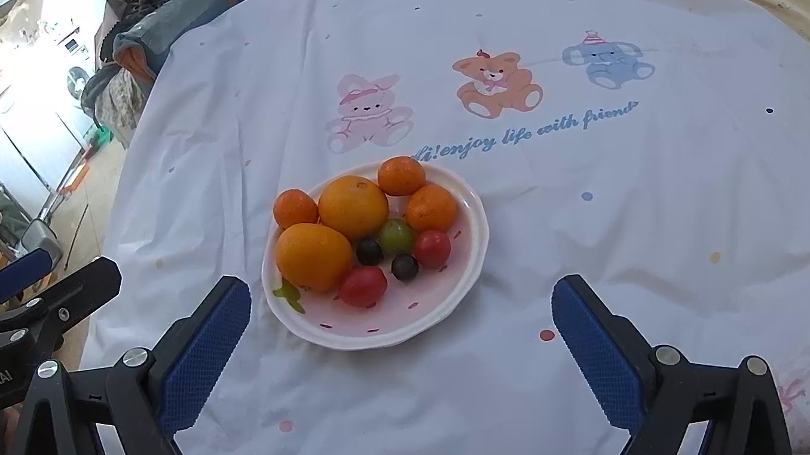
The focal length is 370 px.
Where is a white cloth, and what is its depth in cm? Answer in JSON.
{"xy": [696, 169], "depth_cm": 27.0}
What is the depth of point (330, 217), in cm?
31.2
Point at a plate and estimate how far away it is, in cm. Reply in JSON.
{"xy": [413, 306], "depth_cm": 27.2}
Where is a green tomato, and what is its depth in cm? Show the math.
Pixel: (397, 239)
Endpoints: (383, 251), (409, 225)
Apparent size = sqrt((409 - 383)**2 + (251 - 225)**2) = 37 px
Real size ~ 3.1 cm
Distance = focal length * real size / apparent size = 370 * 3.1 / 37 = 31.0 cm
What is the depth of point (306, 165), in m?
0.421
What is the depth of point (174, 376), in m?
0.062
